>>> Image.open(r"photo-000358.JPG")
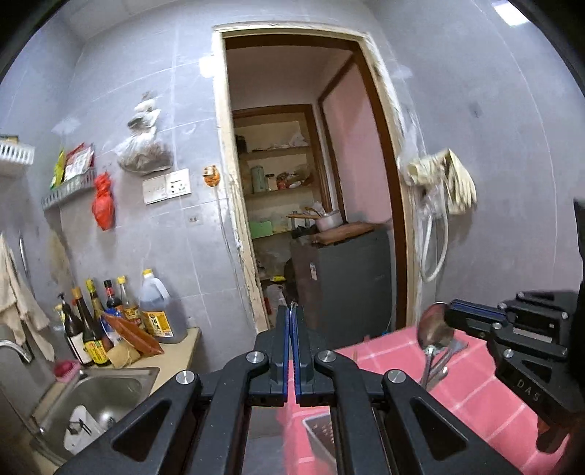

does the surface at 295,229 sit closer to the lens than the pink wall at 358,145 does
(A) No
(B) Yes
A
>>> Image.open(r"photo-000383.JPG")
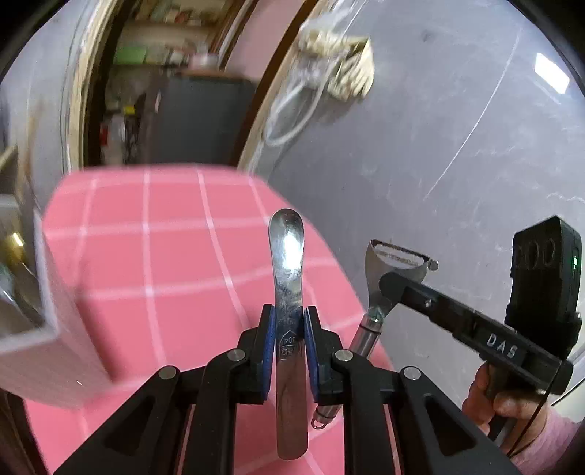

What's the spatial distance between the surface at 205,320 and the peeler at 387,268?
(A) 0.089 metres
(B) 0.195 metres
B
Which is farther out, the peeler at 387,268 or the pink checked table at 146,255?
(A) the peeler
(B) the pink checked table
B
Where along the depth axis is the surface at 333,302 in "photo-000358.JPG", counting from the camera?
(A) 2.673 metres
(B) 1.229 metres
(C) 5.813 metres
B
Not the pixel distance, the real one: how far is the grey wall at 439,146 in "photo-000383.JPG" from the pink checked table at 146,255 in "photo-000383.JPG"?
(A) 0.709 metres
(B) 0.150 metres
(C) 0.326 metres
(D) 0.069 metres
A
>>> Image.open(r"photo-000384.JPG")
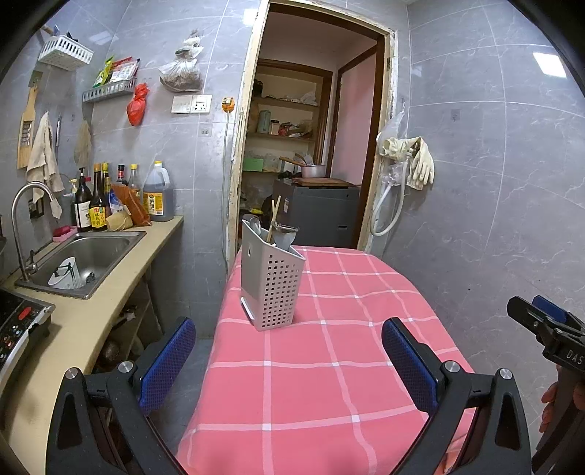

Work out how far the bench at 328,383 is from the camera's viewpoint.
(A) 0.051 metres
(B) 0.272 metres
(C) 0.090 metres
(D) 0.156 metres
B
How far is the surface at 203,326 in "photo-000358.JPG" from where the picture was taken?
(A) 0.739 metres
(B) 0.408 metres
A
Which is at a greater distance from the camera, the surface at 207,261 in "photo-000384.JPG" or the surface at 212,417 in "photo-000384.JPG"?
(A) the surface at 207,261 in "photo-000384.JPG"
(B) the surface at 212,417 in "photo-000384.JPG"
A
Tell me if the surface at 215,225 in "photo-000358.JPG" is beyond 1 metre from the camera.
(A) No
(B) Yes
A
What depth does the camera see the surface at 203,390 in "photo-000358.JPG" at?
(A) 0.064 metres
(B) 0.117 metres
A
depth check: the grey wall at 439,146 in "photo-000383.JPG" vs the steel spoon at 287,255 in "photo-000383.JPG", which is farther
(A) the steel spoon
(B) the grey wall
B
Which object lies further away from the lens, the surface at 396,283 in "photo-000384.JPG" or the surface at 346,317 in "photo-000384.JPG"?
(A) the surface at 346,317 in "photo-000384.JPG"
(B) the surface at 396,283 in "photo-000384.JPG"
B
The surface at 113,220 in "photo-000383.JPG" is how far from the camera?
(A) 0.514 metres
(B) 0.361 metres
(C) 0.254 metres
C
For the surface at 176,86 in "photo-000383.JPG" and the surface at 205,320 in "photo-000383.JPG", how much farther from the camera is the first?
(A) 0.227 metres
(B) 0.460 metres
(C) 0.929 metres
B
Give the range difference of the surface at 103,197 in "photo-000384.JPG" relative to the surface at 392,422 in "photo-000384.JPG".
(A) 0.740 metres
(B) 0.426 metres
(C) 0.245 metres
B
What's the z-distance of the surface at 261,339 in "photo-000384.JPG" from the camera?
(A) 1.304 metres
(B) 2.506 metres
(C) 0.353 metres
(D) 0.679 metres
C
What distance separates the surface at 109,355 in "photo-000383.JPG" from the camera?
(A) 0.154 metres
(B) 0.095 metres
A
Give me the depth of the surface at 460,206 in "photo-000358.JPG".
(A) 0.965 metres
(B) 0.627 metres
B
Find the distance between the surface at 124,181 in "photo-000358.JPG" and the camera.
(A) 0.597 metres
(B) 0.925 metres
A
